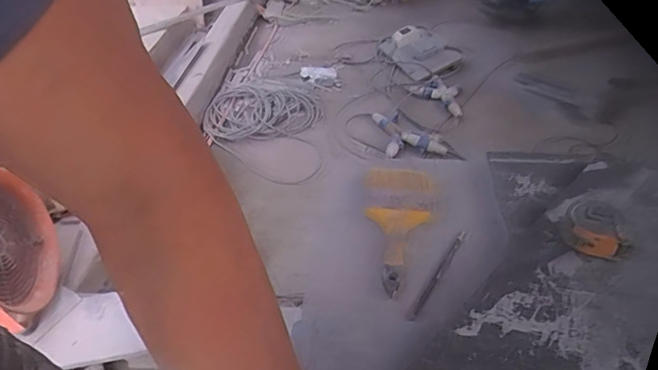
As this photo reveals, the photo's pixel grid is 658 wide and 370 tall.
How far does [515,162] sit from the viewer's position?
2.509ft

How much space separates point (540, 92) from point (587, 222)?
203.1cm

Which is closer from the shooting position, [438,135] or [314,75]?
[438,135]

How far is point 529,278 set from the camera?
565 mm

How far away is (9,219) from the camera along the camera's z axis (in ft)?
3.998

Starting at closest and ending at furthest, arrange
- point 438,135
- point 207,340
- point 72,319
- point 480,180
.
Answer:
1. point 207,340
2. point 480,180
3. point 72,319
4. point 438,135

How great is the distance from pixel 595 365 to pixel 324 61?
2607mm

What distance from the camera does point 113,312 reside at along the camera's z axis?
125.0 centimetres

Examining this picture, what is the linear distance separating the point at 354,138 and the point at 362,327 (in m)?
1.721

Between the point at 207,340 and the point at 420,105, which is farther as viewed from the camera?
the point at 420,105

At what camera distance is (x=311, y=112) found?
239.6cm

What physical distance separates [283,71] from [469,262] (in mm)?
2424

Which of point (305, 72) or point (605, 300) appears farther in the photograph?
point (305, 72)

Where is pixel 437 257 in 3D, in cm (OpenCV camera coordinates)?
(14.6, 9.9, 63.5)

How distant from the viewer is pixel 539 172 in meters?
0.738

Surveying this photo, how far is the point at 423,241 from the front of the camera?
2.157ft

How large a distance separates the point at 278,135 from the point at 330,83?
20.62 inches

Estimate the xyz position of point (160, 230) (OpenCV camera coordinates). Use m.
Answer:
(-0.076, 0.021, 0.211)

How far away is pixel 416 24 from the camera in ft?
9.035

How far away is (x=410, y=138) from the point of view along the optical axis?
2042 millimetres

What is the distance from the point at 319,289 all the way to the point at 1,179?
40.52 inches

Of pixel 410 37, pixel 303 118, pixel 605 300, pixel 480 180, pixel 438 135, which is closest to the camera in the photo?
pixel 605 300

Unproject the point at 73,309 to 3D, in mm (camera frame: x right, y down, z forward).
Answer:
(-682, 333, 1250)
